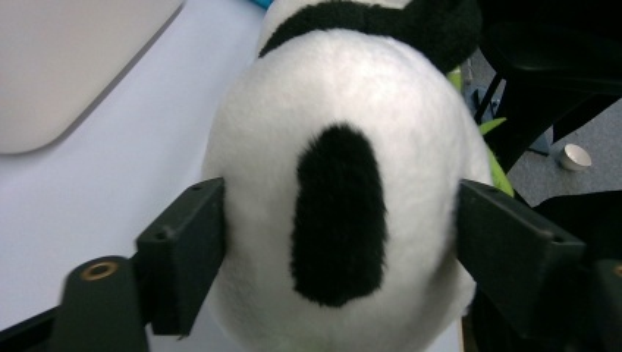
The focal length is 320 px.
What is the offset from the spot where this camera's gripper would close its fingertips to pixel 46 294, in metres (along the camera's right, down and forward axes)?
(-0.154, 0.057, 0.059)

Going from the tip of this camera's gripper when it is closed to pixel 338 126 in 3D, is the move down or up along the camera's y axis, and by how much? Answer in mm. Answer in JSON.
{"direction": "up", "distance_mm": 20}

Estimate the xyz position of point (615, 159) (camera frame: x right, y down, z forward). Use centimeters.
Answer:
(136.4, -7.7, 141.8)

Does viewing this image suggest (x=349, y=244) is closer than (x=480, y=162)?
Yes

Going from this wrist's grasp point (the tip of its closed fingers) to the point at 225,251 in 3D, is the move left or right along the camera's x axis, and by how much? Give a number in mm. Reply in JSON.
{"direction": "left", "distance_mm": 34}

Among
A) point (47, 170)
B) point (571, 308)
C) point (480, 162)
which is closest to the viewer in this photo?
point (571, 308)

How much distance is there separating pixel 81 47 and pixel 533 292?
26.7 centimetres

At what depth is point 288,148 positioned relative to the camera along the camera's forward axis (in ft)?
0.262

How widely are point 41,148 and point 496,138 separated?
0.533m

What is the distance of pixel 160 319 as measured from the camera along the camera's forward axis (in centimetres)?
6.7

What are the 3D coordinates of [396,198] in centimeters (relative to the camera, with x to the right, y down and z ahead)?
(2.1, 0.6, 7.9)

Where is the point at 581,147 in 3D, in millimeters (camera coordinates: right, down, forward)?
(1221, -131, 1426)

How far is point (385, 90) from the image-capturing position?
0.275 feet

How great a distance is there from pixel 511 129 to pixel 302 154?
476 mm

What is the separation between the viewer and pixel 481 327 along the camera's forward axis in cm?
29.9

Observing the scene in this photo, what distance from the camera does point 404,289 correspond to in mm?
81

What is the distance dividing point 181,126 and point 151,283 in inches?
8.10

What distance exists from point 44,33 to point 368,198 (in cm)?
21.4

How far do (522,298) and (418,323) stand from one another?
0.030m

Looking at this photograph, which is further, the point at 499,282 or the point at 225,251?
the point at 225,251

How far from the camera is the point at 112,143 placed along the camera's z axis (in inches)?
9.03

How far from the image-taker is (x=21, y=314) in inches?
6.53

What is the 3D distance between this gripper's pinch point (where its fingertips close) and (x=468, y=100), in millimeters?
1550

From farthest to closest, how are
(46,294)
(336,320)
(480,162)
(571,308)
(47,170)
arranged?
(47,170), (46,294), (480,162), (336,320), (571,308)

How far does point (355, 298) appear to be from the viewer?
7.9 centimetres

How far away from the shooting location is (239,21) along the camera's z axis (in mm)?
332

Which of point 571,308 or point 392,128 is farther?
point 392,128
